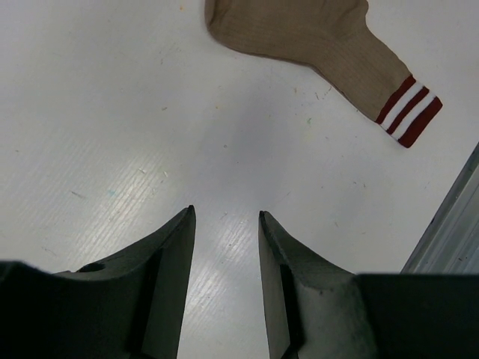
- In the camera image, which way does the gripper travel when it goes straight from the cuff over to the tan-brown ribbed fabric sock at (325,35): right or left?
A. right
B. left
- B.
- Suppose this photo were printed on window glass so it reads correctly from indoors. Seen from outdoors, is the cuff to the right or left of the tan-brown ribbed fabric sock at (325,35)?
A. left
B. right
- A.
